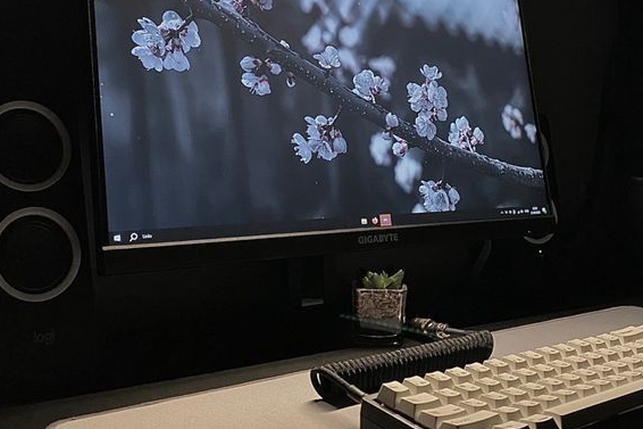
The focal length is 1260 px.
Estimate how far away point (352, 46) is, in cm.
113.1
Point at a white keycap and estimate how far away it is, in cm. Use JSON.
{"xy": [607, 404], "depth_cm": 83.5}
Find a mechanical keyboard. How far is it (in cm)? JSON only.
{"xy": [544, 404], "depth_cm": 82.6}
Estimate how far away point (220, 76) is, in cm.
103.9
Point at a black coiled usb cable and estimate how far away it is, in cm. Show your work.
Pixel: (397, 365)
Opposite edges: (315, 388), (492, 340)
Span in the image = √((492 - 315)² + (388 - 340)²) = 183 px
Real span ≈ 13.7 cm
Distance = focal length · real span / span in the image = 1260 · 13.7 / 183 = 94.3 cm
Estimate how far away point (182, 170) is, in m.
1.00
